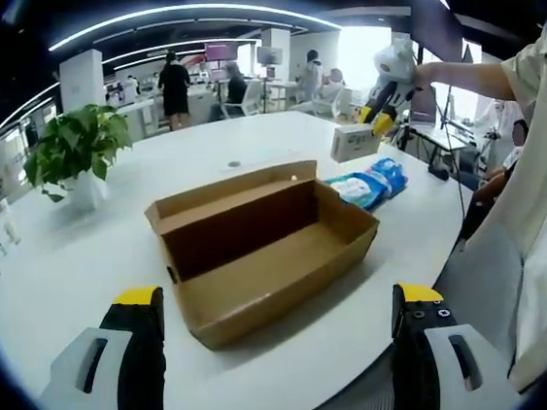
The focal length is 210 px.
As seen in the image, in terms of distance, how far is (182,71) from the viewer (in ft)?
6.83

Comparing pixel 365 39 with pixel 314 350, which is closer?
pixel 314 350

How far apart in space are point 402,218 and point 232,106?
8.641 feet

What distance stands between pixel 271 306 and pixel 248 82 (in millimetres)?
2852

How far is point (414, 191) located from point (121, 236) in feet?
2.58

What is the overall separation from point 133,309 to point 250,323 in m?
0.17

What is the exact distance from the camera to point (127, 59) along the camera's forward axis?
3.94 m

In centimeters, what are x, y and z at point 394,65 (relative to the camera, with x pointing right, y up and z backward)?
(21.7, 24.8, -25.5)

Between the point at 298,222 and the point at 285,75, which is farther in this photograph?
the point at 285,75

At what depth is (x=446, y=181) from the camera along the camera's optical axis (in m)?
0.57

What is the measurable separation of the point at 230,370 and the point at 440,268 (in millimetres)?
407

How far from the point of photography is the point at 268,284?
0.983 ft

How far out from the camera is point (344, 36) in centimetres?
399.0

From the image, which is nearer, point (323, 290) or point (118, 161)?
point (323, 290)

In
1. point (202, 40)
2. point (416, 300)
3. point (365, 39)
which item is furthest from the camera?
point (202, 40)

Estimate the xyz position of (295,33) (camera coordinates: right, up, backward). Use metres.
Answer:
(0.709, 5.705, -5.039)

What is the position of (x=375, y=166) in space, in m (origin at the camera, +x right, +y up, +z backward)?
(0.285, 0.106, -0.516)

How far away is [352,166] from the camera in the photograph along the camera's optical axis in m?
0.63

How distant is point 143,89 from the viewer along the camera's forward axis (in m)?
4.78

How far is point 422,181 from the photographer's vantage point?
56.6 cm

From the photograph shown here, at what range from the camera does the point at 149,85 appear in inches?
189.45

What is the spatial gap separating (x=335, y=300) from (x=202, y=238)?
223mm

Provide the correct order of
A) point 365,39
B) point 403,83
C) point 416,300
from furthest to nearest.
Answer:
1. point 365,39
2. point 403,83
3. point 416,300
